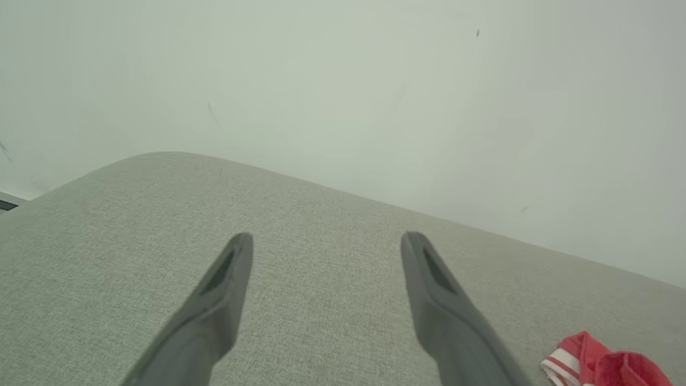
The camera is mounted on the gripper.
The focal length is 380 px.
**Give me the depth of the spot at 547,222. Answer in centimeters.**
65.7 centimeters.

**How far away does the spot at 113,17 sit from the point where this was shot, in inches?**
24.2 inches.

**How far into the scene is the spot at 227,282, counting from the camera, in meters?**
0.084 meters.

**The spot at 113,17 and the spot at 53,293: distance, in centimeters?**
55.4 centimeters.

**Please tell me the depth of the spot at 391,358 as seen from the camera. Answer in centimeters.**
24.4 centimeters.

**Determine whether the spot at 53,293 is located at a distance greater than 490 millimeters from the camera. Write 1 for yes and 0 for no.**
0

